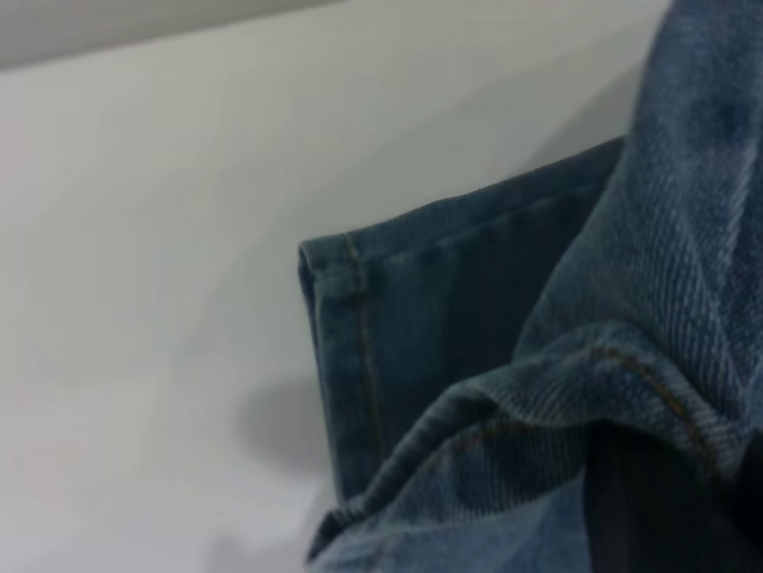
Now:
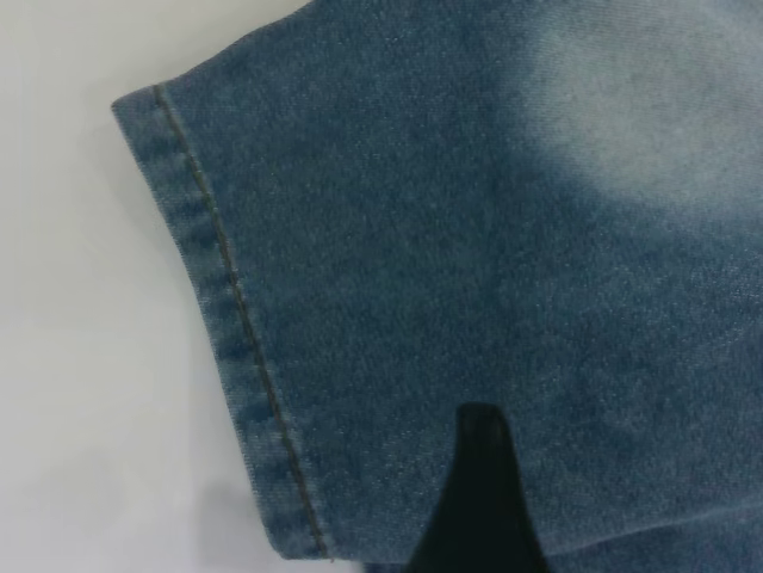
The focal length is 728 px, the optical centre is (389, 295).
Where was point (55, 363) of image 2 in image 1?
[79, 472]
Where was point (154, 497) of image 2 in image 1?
out of view
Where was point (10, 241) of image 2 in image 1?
[37, 356]
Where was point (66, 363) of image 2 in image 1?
[89, 472]
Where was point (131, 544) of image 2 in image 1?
out of view
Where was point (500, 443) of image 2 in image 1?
on the gripper
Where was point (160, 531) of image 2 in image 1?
out of view
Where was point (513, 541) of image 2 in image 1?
on the gripper
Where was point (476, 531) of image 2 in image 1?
on the gripper
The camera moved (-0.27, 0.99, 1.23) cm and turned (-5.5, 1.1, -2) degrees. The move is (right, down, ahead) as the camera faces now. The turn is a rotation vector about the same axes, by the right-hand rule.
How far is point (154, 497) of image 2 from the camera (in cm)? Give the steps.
Same point in image 1: out of view, so can't triangulate
Depth by eye ~ 24.0 cm
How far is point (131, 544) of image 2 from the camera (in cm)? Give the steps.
Same point in image 1: out of view, so can't triangulate
Depth by eye ~ 23.7 cm
